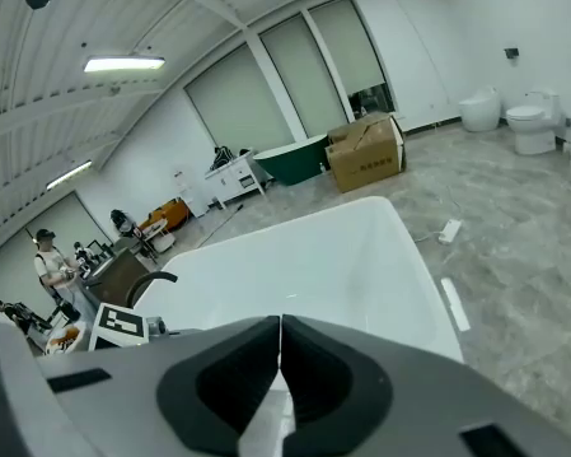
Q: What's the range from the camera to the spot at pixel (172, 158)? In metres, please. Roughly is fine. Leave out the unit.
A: 3.91
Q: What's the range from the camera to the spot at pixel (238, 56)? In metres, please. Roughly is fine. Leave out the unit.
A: 2.66
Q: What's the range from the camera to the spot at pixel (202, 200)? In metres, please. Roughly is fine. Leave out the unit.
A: 4.37
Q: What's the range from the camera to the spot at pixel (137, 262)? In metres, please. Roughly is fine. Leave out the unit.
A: 1.80
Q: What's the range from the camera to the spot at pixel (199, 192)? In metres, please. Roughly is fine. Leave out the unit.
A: 4.29
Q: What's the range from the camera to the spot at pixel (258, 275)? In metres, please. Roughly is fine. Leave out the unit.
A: 1.16
